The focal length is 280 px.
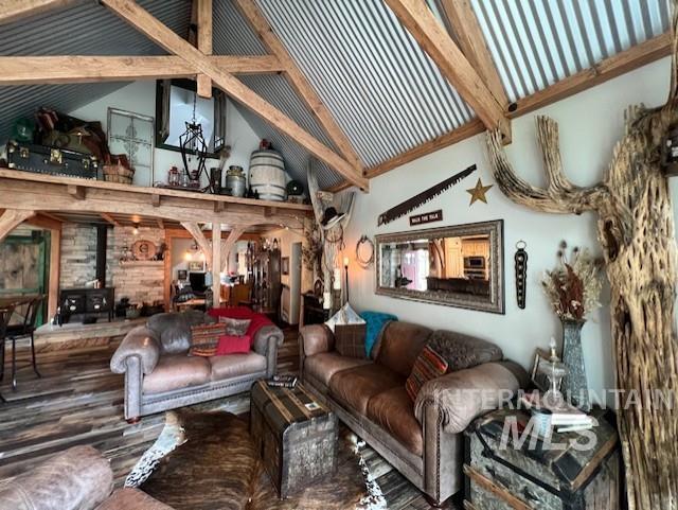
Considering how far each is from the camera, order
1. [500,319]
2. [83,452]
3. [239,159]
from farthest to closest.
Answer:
[239,159] → [500,319] → [83,452]

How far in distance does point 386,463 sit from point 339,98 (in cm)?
371

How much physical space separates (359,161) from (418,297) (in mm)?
2043

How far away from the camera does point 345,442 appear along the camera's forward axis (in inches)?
94.0

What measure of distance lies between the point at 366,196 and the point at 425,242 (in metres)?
1.31

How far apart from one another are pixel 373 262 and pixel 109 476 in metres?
3.16

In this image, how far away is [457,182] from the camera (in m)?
2.70

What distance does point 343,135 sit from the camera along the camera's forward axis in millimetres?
3752

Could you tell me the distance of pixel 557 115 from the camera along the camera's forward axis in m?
1.99

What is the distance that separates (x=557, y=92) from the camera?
1926 millimetres

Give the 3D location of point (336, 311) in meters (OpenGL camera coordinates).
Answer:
(-0.04, -0.85, -4.21)

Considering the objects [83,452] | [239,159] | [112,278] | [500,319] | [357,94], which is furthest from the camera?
[112,278]

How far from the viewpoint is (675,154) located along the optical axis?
1339mm

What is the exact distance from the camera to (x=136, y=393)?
2.62m

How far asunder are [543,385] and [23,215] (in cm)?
584

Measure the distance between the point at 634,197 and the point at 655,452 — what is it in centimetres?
131

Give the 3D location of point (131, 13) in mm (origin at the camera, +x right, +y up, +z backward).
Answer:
(-1795, 2093, -2404)

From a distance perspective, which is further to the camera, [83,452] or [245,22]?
[245,22]

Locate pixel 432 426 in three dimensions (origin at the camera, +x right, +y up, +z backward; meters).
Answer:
(0.59, -1.07, -1.73)

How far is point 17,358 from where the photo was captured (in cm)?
425

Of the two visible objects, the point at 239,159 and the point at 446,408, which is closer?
the point at 446,408

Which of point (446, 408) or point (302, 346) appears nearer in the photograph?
point (446, 408)

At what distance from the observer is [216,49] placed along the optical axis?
4484 mm
